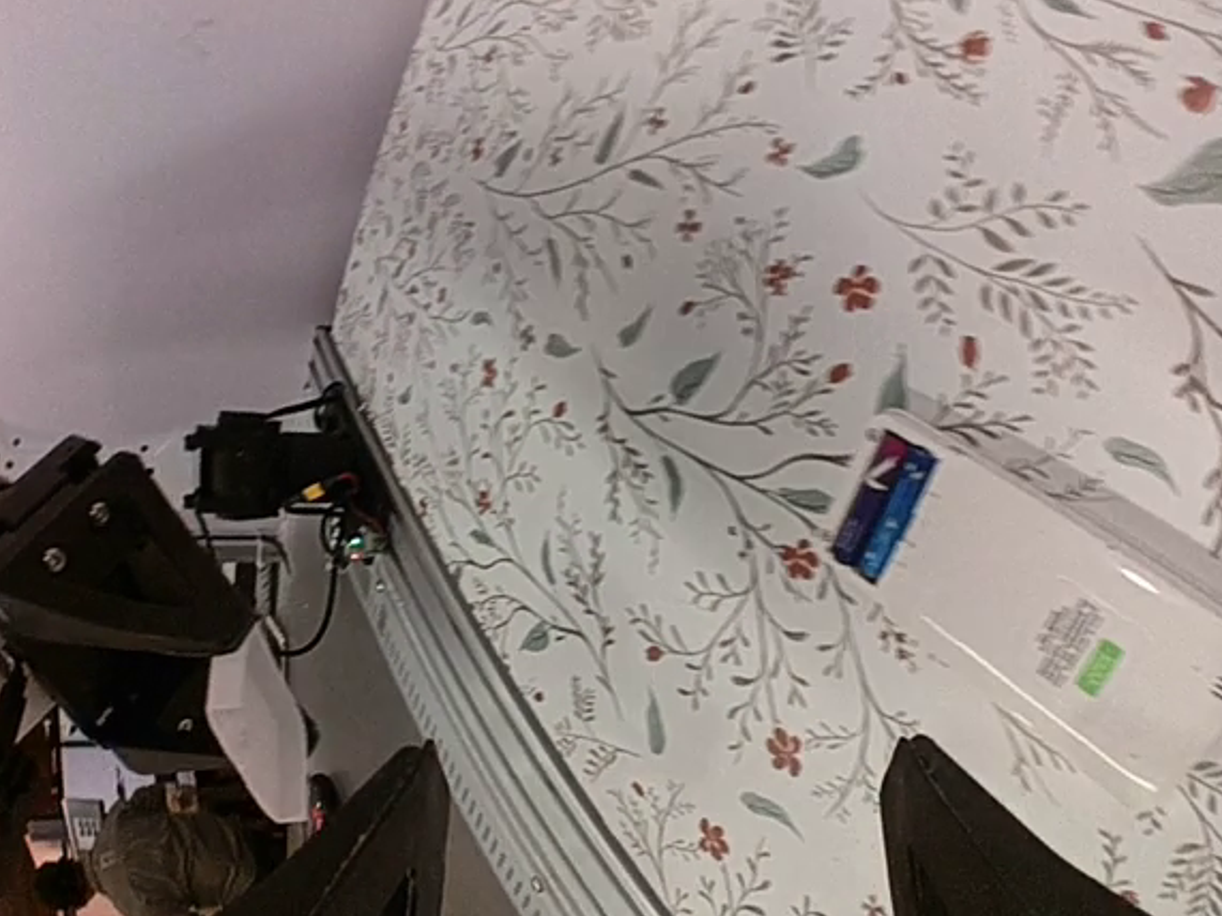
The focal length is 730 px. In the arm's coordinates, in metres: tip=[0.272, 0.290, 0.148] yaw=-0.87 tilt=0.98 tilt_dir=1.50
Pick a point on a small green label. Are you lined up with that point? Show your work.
Small green label: at (1094, 677)
Spot straight below the gripper: (996, 654)
Offset right in the picture: about 0.029 m
Offset up in the picture: about -0.006 m
Picture right, in the arm's axes = (cos(yaw), sin(yaw)) = (cos(-0.87), sin(-0.87)) = (0.645, -0.764)
Picture up, in the arm's axes = (-sin(yaw), cos(yaw)) = (0.764, 0.645)
Move = offset right * picture right + offset up * picture up = 0.029 * (0.645, -0.764) + (-0.006) * (0.764, 0.645) = (0.014, -0.026) m
Target = tip + move = (0.272, 0.290) + (0.014, -0.026) = (0.286, 0.264) m
Distance to move = sqrt(0.014^2 + (-0.026)^2) = 0.030 m
Lined up (within 0.02 m)? 0.030 >= 0.02, so no
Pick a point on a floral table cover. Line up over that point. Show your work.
Floral table cover: at (743, 174)
Spot straight below the gripper: (996, 654)
Offset right in the picture: about -0.091 m
Offset up in the picture: about 0.179 m
Picture right, in the arm's axes = (cos(yaw), sin(yaw)) = (cos(-0.87), sin(-0.87)) = (0.645, -0.764)
Picture up, in the arm's axes = (-sin(yaw), cos(yaw)) = (0.764, 0.645)
Move = offset right * picture right + offset up * picture up = -0.091 * (0.645, -0.764) + 0.179 * (0.764, 0.645) = (0.078, 0.185) m
Target = tip + move = (0.272, 0.290) + (0.078, 0.185) = (0.350, 0.475) m
Distance to move = sqrt(0.078^2 + 0.185^2) = 0.201 m
Lined up to begin with (within 0.02 m)? 0.201 >= 0.02, so no
